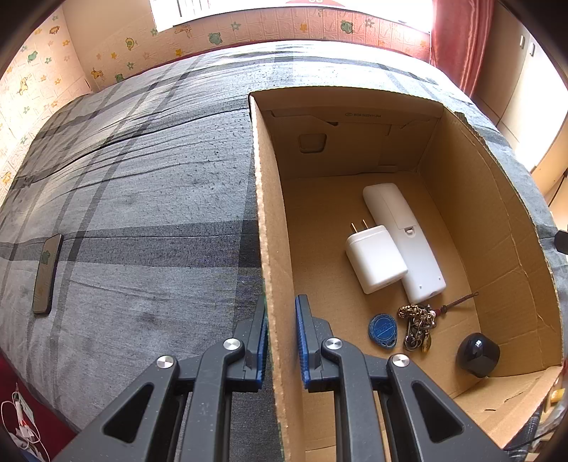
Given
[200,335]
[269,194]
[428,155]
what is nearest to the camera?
[269,194]

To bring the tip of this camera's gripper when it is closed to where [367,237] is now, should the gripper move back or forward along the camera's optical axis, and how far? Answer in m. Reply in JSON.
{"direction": "forward", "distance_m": 0.049}

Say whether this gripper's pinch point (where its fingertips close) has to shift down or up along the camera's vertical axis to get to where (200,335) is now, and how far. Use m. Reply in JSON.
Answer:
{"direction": "down", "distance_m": 0.046}

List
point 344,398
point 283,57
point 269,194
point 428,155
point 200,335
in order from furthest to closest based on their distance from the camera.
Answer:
point 283,57
point 428,155
point 200,335
point 269,194
point 344,398

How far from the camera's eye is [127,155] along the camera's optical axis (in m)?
0.32

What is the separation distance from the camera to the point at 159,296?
0.639 feet

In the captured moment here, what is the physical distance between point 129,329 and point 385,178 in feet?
1.13

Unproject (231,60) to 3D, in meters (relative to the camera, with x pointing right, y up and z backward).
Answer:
(-0.155, 0.586, -0.493)

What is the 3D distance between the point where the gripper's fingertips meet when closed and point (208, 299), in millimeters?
93

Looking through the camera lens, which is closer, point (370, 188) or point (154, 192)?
point (370, 188)

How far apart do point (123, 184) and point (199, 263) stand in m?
0.23

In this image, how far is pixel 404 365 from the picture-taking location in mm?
61

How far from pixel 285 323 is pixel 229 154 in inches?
10.33

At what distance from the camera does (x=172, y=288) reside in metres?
0.20

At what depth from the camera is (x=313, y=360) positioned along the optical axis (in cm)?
7.3

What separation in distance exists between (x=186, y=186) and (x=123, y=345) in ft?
0.69

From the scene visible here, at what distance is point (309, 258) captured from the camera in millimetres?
202

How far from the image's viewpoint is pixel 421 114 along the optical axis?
6.73 inches

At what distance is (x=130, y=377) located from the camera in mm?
153

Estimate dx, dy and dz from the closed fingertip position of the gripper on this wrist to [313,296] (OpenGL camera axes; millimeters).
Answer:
(30, -10, -55)

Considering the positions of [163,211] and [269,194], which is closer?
[269,194]

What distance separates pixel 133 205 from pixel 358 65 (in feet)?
2.22

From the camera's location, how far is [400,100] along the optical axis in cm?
15.9

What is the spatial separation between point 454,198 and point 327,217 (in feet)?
0.51

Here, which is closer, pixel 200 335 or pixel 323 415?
pixel 323 415

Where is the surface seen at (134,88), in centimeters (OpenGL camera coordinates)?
(-53.8, 57.8, -50.8)

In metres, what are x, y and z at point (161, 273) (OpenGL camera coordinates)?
(-0.126, -0.029, -0.207)
